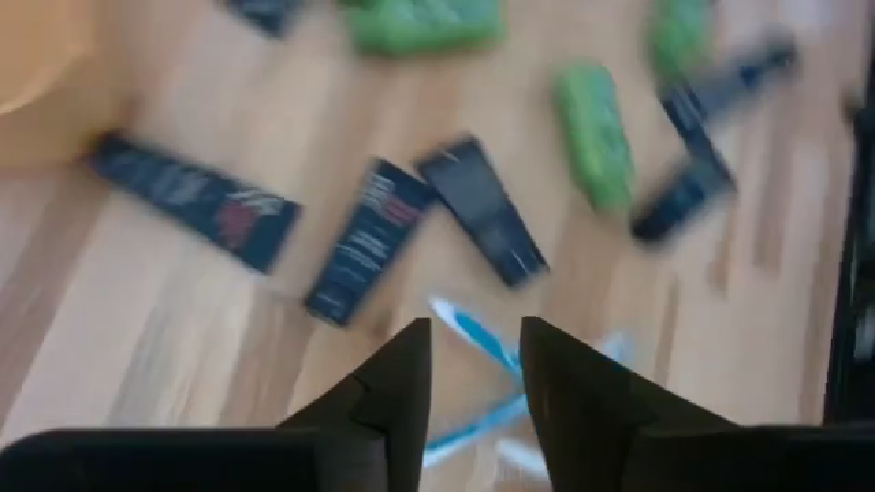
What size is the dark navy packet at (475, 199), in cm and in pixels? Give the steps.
Actual span ≈ 10.2 cm
Edges: (443, 147), (525, 280)
Span in pixels = √((525 − 443)² + (280 − 147)²) = 156 px
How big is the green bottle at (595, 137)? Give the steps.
Actual span ≈ 10.7 cm
Edges: (579, 63), (612, 211)
Span in pixels = √((612 − 579)² + (211 − 63)²) = 152 px
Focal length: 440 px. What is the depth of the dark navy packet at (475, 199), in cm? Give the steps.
Depth = focal length × actual span / span in pixels = 440 × 10.2 / 156 = 28.8 cm
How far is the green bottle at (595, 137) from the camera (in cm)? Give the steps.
Depth = focal length × actual span / span in pixels = 440 × 10.7 / 152 = 31.0 cm
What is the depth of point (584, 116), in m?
0.303
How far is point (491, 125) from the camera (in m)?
0.317
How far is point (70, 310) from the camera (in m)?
0.244
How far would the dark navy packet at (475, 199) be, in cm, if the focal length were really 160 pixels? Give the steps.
Depth = focal length × actual span / span in pixels = 160 × 10.2 / 156 = 10.5 cm
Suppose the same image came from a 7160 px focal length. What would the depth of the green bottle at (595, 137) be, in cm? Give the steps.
Depth = focal length × actual span / span in pixels = 7160 × 10.7 / 152 = 504.0 cm
